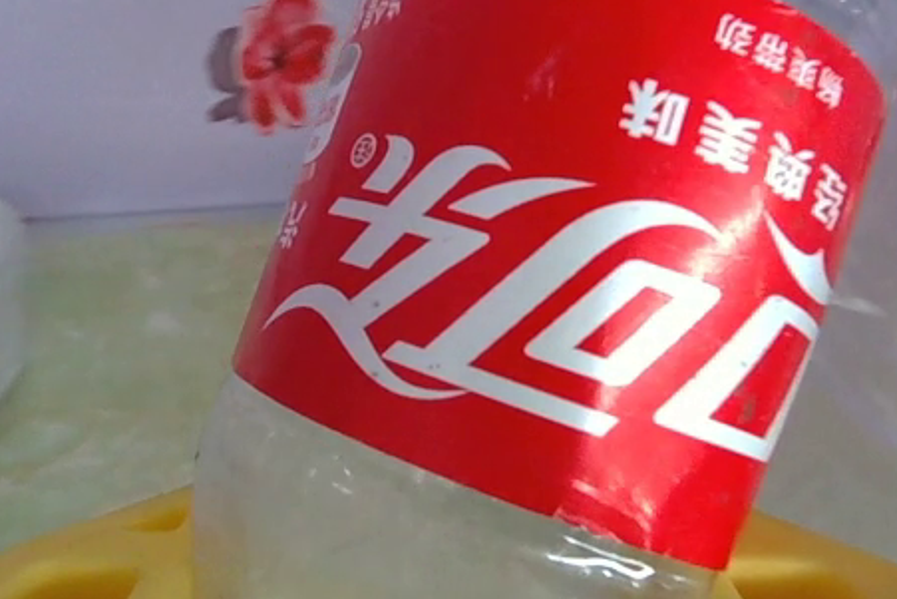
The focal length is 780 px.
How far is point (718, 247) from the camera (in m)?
0.061
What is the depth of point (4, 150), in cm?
50.0
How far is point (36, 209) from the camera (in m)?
0.537
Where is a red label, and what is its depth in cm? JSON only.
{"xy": [557, 253], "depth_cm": 6.0}
